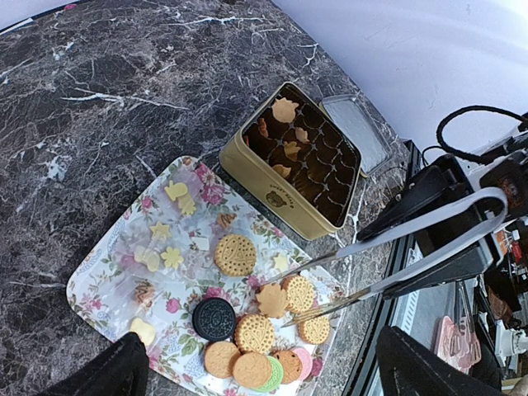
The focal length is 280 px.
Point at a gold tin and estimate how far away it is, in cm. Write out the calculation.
Pixel: (327, 164)
Opposite edges: (250, 118), (348, 208)
Apparent size = sqrt((348 - 250)**2 + (208 - 118)**2) = 133 px
Physical size ~ 17.9 cm
Depth = focal length * physical size / apparent size = 280 * 17.9 / 133 = 37.7 cm
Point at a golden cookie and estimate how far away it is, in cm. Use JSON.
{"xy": [256, 332], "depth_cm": 28.6}
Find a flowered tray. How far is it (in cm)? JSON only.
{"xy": [101, 286], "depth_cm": 22.8}
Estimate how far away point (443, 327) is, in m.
0.504
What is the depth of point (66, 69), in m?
0.280
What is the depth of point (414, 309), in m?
0.482
